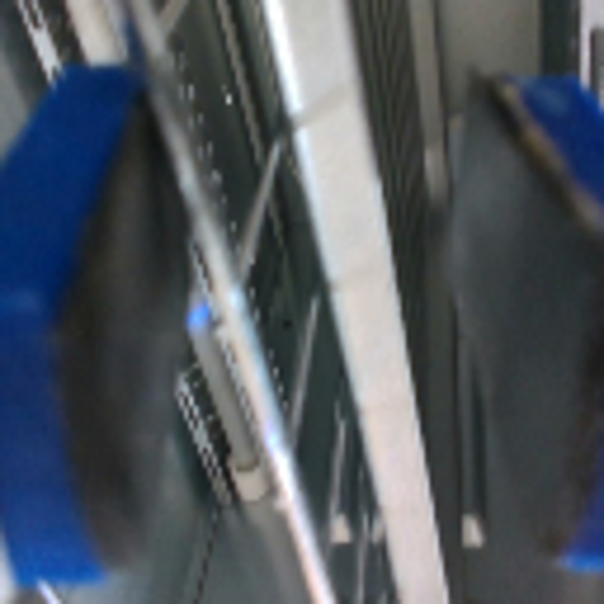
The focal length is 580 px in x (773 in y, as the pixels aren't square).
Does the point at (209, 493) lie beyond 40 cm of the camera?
no

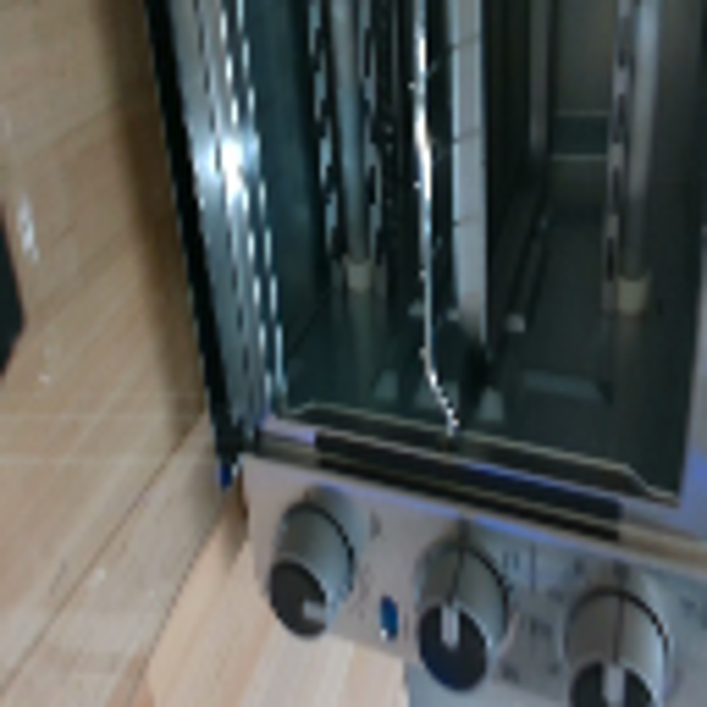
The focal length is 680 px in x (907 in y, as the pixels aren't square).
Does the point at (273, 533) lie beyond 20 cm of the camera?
yes

